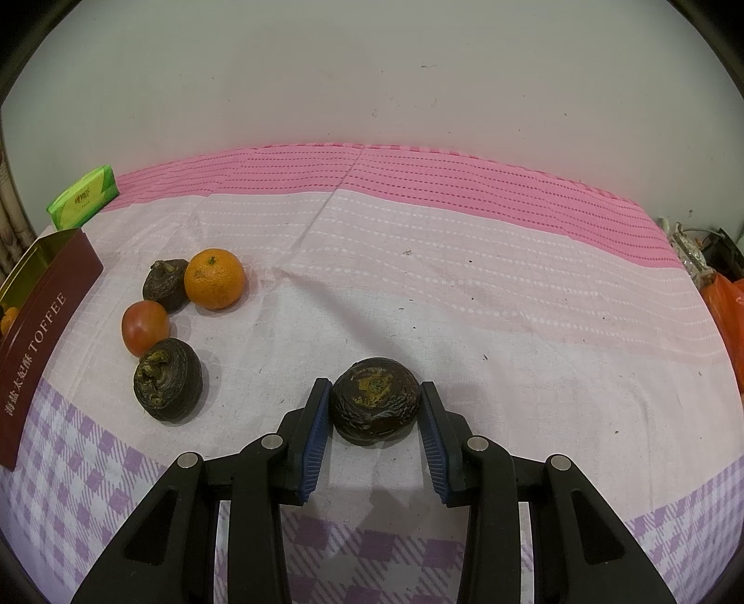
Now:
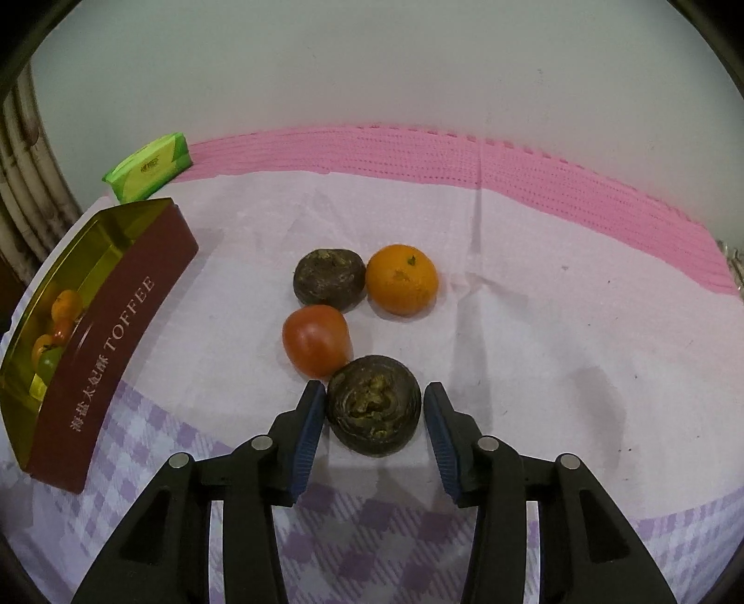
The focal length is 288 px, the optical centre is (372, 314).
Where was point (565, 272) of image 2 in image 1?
[405, 256]
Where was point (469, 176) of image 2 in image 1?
[333, 180]
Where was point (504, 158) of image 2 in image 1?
[382, 159]
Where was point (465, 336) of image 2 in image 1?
[262, 325]
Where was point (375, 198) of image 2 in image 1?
[236, 212]
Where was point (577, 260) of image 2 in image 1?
[428, 243]
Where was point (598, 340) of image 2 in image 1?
[431, 323]
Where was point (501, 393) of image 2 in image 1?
[283, 379]
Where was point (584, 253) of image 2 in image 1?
[442, 236]
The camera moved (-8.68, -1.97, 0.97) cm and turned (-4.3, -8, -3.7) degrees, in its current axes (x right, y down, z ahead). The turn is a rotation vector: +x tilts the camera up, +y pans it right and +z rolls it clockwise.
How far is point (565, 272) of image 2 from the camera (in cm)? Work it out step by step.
In image 1: (405, 256)
Lens distortion: too large to triangulate
Estimated depth ≈ 16.9 cm
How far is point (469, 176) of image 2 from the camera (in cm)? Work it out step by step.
In image 1: (333, 180)
Lens distortion: too large to triangulate
Estimated depth ≈ 24.3 cm
